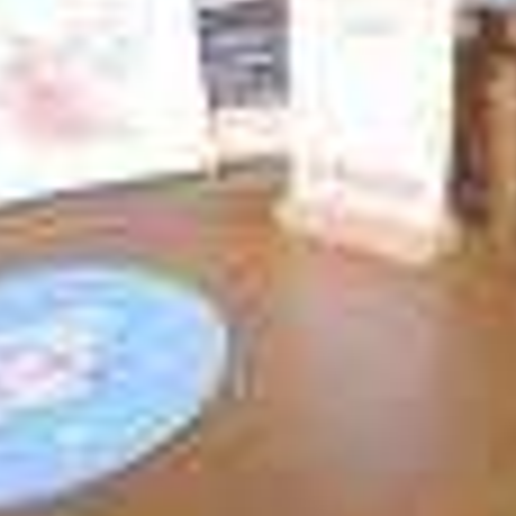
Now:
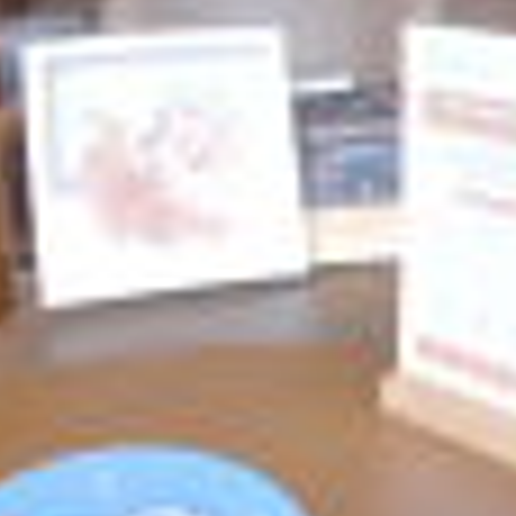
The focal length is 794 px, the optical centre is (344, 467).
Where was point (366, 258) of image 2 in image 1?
[268, 151]
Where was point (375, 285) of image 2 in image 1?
[275, 170]
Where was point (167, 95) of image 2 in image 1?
[78, 11]
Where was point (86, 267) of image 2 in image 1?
[3, 170]
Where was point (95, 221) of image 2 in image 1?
[11, 128]
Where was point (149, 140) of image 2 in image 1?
[61, 52]
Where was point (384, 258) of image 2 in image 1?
[287, 150]
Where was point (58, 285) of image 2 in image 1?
out of view
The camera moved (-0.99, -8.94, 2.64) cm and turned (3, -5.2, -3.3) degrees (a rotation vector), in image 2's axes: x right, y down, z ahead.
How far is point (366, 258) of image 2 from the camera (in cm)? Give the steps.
Match in image 1: (268, 151)
Lens distortion: too large to triangulate
Estimated depth ≈ 86.8 cm
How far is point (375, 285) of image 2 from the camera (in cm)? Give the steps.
Match in image 1: (275, 170)
Lens distortion: too large to triangulate
Estimated depth ≈ 82.2 cm
